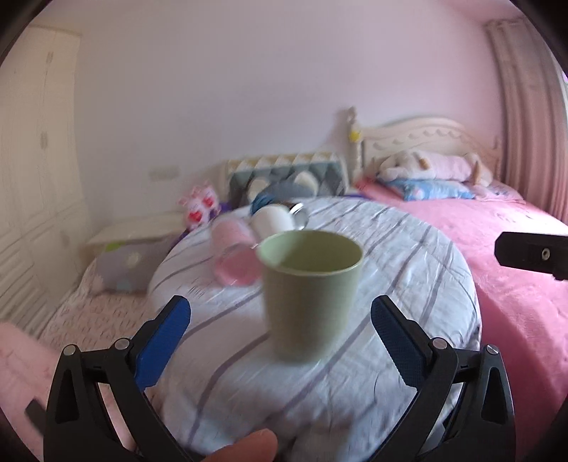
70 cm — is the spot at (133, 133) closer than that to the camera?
no

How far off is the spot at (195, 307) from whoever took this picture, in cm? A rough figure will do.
25 cm

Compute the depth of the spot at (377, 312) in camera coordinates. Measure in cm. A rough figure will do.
11 cm

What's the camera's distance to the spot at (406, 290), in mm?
238 mm

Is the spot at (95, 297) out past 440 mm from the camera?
yes

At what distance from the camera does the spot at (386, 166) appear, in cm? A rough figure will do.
124 cm

